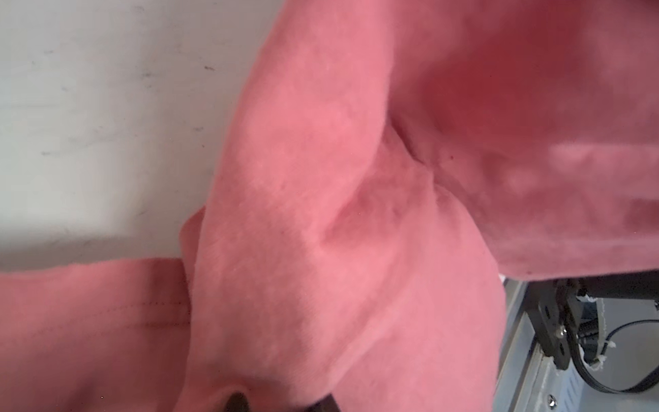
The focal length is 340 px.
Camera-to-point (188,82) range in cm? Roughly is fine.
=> Roughly 12 cm from the viewpoint.
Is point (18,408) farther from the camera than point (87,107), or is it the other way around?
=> Point (87,107).
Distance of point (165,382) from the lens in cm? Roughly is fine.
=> That's 9 cm.
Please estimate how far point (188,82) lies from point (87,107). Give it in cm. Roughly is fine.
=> Around 4 cm, point to point.
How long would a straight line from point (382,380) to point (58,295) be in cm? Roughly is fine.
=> 9 cm
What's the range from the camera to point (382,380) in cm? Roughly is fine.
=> Somewhere near 10 cm.
